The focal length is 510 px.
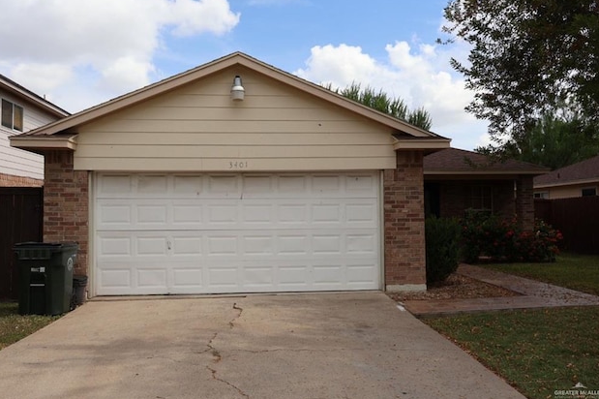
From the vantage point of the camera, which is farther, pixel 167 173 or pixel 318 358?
pixel 167 173

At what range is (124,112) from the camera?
9433 millimetres

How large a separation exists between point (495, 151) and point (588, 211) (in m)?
8.37

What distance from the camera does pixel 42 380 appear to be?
5.17 m

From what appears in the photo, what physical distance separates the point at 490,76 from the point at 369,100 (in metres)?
23.6

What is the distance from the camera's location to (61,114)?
697 inches

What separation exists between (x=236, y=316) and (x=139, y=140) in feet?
12.5

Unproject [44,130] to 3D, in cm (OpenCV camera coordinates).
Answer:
(-451, -123, 911)

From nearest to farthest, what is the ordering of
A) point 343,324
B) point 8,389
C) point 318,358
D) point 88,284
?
point 8,389, point 318,358, point 343,324, point 88,284

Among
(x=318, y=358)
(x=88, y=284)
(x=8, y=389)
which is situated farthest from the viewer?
(x=88, y=284)

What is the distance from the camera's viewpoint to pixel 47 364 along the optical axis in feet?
18.5

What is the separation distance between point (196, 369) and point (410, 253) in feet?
17.9

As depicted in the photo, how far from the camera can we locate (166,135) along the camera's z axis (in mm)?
9502

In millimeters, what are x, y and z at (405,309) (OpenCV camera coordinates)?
(1723, 1777, 8311)

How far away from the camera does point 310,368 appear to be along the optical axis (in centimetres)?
547

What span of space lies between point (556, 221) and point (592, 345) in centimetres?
1530

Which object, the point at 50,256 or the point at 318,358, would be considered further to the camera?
the point at 50,256

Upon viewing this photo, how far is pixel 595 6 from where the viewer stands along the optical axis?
330 inches

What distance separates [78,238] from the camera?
9.29 m

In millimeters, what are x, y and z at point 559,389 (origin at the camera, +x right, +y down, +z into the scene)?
(2452, 1791, 4838)

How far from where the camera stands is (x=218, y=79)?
9.63 meters

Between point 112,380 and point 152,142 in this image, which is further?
point 152,142

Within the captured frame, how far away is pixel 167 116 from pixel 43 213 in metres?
2.87
